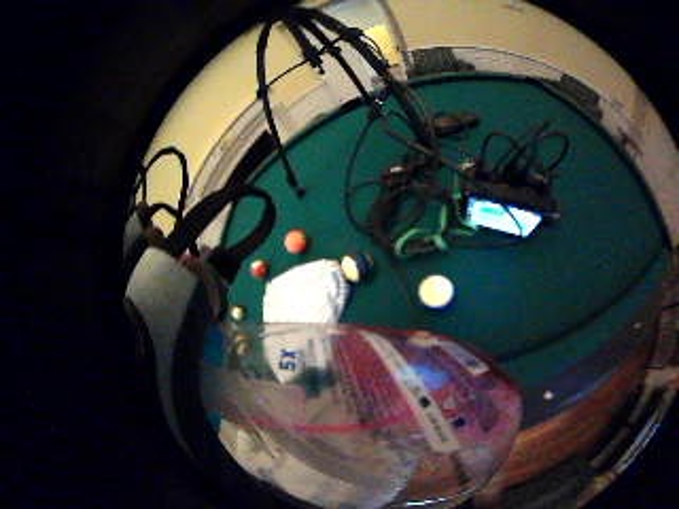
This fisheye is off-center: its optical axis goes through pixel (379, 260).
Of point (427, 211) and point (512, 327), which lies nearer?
point (512, 327)

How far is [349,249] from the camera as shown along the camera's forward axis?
360 mm

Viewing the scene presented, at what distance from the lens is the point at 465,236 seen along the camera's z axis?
0.260 metres

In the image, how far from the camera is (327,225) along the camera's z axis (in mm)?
405

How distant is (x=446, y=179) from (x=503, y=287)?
24.0cm

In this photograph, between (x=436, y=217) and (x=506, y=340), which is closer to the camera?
(x=506, y=340)

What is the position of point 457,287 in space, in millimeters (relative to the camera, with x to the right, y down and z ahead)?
(126, 44, 244)

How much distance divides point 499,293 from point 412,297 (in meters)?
0.144

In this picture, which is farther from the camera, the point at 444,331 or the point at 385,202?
the point at 385,202

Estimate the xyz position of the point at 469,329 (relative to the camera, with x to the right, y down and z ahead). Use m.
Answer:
(0.139, 0.108, 0.215)

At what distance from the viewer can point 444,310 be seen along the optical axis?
0.240 metres

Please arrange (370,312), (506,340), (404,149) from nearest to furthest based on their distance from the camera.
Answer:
(506,340)
(370,312)
(404,149)

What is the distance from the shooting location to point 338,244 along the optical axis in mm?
375

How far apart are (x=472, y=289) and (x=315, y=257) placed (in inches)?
13.86

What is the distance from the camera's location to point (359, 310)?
0.293 meters

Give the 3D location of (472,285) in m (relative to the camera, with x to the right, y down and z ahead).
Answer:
(0.149, 0.040, 0.235)

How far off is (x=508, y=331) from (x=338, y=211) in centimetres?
44.6

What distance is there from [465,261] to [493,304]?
0.083m

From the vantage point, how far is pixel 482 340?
20.2 cm

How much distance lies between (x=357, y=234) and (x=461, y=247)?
0.221 meters

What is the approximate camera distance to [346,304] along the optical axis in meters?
0.303

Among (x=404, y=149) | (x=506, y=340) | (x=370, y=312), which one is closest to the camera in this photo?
(x=506, y=340)

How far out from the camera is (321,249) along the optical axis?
1.280 feet
